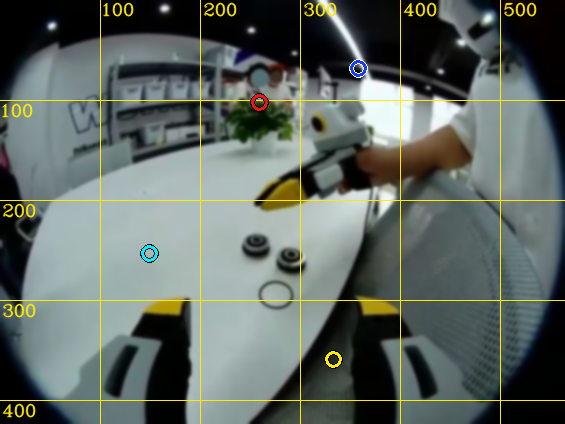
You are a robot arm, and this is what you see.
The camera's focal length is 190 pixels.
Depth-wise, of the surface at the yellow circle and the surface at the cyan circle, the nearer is the surface at the yellow circle.
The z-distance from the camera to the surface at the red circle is 840 millimeters.
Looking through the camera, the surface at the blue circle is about 3605 millimeters away.
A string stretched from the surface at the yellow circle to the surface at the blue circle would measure 5826 millimeters.
